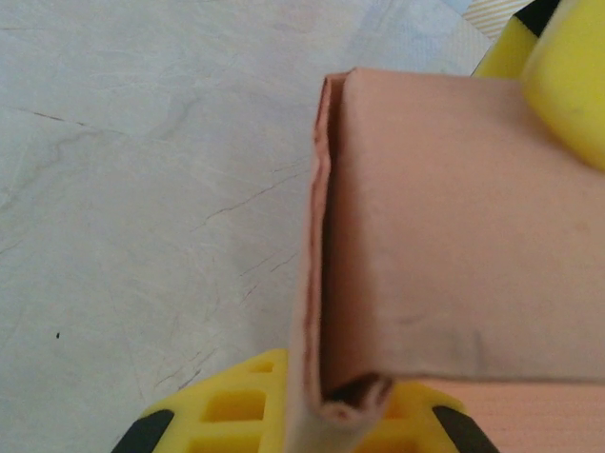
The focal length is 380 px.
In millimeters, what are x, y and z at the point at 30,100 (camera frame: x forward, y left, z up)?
(145, 107, 50)

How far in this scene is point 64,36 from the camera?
0.575 ft

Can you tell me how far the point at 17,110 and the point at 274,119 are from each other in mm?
114

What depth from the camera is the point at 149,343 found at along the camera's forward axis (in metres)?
0.109

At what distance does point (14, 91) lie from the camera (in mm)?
144

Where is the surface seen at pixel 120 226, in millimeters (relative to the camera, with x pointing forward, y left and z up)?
(128, 63, 0)

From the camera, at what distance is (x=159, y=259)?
4.98 inches

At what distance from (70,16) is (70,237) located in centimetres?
13.6

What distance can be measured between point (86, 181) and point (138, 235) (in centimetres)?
2.9

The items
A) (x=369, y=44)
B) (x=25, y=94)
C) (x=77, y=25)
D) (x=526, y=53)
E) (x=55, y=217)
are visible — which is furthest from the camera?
(x=369, y=44)

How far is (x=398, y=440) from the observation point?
5.8cm

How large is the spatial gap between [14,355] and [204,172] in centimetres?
9.2

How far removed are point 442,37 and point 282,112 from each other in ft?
1.111

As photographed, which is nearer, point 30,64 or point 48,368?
point 48,368

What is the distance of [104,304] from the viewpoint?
0.362 ft

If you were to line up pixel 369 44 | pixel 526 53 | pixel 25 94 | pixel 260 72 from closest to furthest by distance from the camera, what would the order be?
pixel 526 53, pixel 25 94, pixel 260 72, pixel 369 44

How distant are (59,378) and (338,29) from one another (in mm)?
327

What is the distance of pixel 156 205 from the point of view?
0.139 metres

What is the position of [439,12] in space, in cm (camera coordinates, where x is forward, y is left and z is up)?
(52.4, -19.3, 30.1)

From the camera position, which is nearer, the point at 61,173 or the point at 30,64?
the point at 61,173

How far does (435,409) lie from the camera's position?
6.2cm

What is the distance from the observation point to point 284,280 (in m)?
0.142

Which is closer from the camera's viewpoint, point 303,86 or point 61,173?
point 61,173
